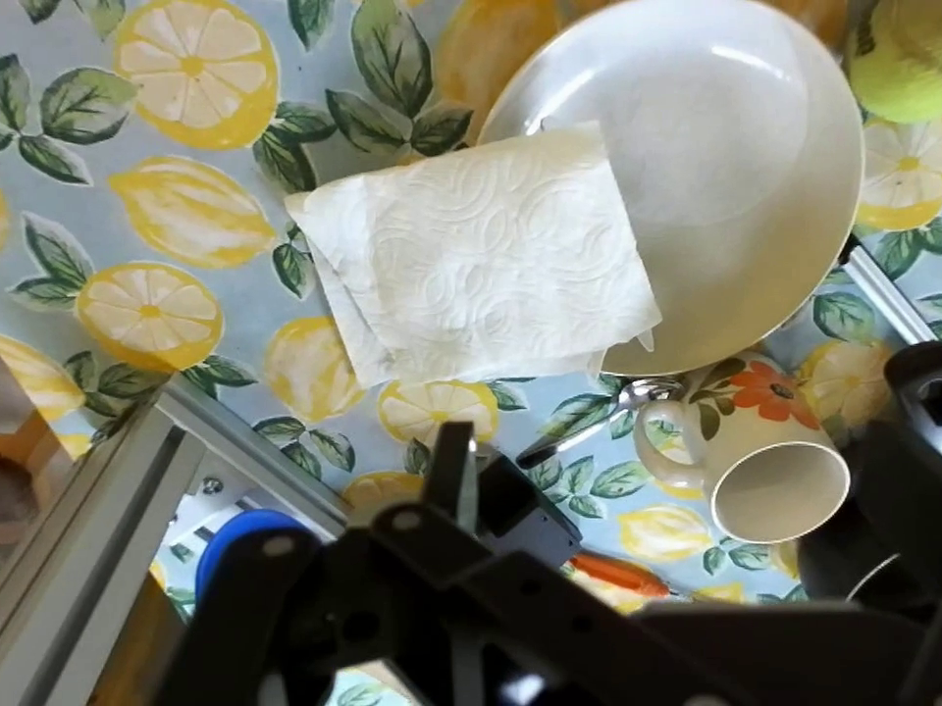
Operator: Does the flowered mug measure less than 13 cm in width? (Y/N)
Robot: Y
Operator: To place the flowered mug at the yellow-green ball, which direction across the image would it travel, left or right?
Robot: right
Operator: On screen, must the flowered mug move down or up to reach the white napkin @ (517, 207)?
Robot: up
